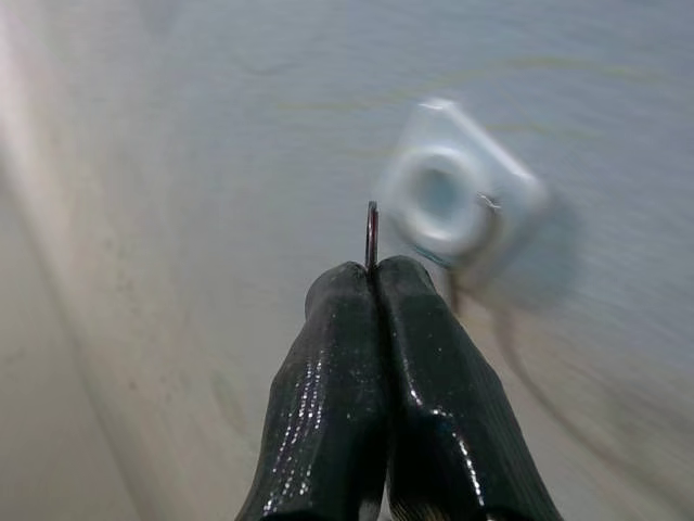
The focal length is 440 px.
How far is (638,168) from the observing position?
3.76 inches

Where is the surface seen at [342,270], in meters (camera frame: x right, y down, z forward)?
(-0.001, 0.003, 0.102)

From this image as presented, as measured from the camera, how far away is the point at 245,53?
186 mm

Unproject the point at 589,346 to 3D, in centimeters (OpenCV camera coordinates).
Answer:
(6.5, 2.4, 11.6)

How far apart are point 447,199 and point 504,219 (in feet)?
0.06

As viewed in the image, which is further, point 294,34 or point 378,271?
point 294,34

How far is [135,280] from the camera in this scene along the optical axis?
0.46 meters

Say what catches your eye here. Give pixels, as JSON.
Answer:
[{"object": "thin key ring", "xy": [371, 230]}]

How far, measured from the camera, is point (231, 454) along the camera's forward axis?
384 mm

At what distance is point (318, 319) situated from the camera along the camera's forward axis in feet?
0.24

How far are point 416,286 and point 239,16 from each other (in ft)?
0.51

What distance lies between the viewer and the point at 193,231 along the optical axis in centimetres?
29.3

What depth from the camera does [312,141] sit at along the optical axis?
0.17m

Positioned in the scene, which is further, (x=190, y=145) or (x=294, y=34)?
(x=190, y=145)

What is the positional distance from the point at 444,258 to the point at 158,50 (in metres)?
0.21

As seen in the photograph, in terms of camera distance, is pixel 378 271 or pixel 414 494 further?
pixel 378 271

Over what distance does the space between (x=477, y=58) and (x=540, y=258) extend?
5.5 centimetres

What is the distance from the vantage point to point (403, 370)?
0.208 ft
